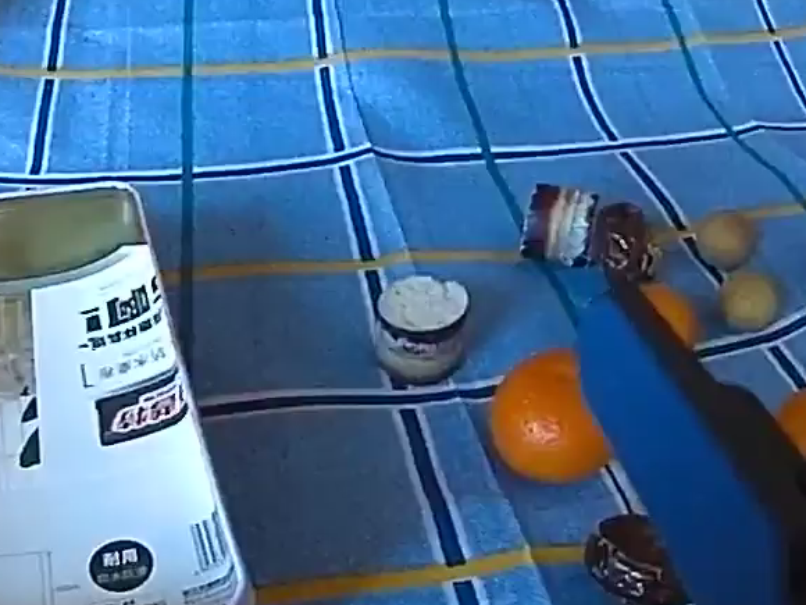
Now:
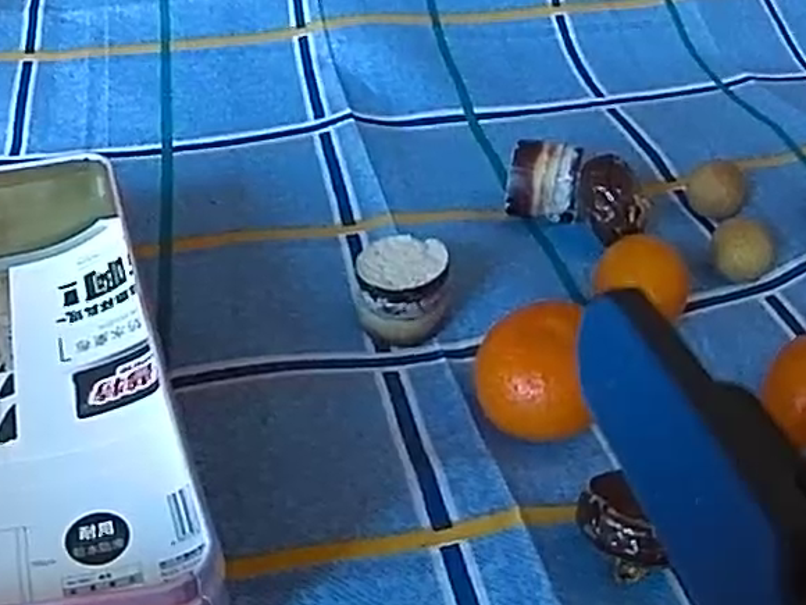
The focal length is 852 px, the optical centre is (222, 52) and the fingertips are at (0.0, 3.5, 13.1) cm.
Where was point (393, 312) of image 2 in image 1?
[412, 351]
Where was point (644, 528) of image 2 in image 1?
[650, 570]
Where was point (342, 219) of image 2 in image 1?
[361, 254]
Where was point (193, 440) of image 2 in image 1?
[220, 471]
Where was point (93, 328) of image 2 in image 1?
[117, 356]
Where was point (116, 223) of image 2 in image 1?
[142, 250]
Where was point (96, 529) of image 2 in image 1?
[120, 556]
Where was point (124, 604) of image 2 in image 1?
out of view
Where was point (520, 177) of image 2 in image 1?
[537, 220]
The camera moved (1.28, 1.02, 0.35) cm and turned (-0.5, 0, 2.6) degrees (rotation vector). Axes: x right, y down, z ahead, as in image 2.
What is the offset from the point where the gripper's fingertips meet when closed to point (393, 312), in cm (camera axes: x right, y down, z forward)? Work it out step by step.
Same point in image 1: (412, 351)
Lens distortion: too large to triangulate
Depth ≈ 27.5 cm
Right of the camera ≈ 5.8 cm
Down from the camera ≈ 8.8 cm
Offset = (right, down, depth) - fingertips = (5.8, 8.8, 27.5) - (0.0, 3.5, 13.1) = (5.8, 5.3, 14.4) cm
Would the fingertips close on that exact spot? no
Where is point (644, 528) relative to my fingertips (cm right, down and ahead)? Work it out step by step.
Same point in image 1: (650, 570)
Lens distortion: too large to triangulate
Depth ≈ 16.8 cm
Right of the camera ≈ 10.5 cm
Down from the camera ≈ 11.8 cm
Offset = (right, down, depth) - fingertips = (10.5, 11.8, 16.8) - (0.0, 3.5, 13.1) = (10.5, 8.3, 3.7) cm
Would the fingertips close on that exact spot? no
